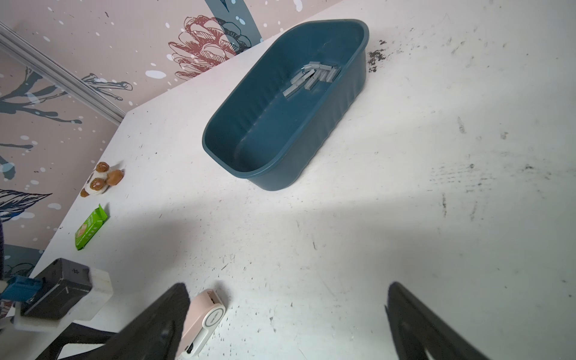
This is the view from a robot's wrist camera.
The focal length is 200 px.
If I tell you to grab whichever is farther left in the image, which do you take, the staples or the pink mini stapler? the pink mini stapler
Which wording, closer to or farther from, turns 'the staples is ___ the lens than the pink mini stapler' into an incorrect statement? closer to
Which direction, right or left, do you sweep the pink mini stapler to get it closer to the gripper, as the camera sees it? right
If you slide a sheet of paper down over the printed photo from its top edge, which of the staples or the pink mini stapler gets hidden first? the staples
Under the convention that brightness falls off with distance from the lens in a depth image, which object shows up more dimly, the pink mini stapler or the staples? the staples
